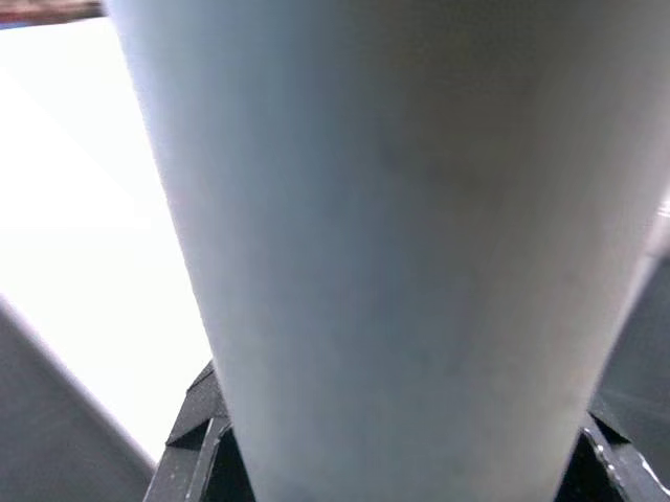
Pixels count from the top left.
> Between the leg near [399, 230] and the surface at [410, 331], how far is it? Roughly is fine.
about 1 cm
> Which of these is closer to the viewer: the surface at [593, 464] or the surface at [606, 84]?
the surface at [606, 84]
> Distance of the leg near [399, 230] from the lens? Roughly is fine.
about 4 cm
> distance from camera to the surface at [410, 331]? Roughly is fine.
about 5 cm
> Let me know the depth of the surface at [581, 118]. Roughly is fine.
about 4 cm
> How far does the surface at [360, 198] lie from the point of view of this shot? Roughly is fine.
about 4 cm
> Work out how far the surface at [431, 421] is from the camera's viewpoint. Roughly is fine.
about 5 cm
